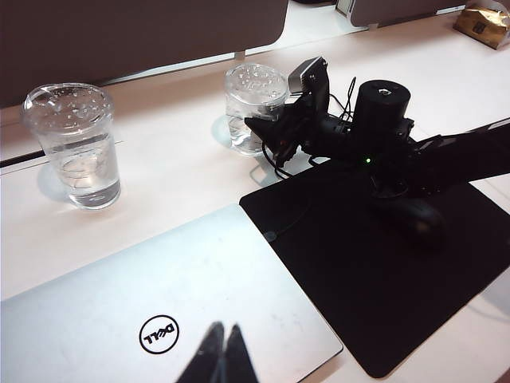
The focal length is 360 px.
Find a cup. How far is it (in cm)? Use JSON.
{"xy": [69, 115], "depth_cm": 39.6}
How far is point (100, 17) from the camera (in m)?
0.569
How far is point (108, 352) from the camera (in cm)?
36.5
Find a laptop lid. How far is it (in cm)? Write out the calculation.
Location: (88, 326)
Edge pixels: (21, 294), (304, 294)
Size in pixels = 304 − 21 = 283 px
Real size ≈ 31.3 cm
Distance from the camera = focal length × real size ÷ size in pixels = 360 × 31.3 ÷ 283 = 39.8 cm
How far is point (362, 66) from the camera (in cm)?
82.9
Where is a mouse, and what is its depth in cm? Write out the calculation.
Location: (418, 221)
Edge pixels: (400, 233), (424, 201)
Size in pixels = √((424 − 400)² + (233 − 201)²) = 40 px
Real size ≈ 6.1 cm
Distance from the camera = focal length × real size ÷ size in pixels = 360 × 6.1 ÷ 40 = 54.9 cm
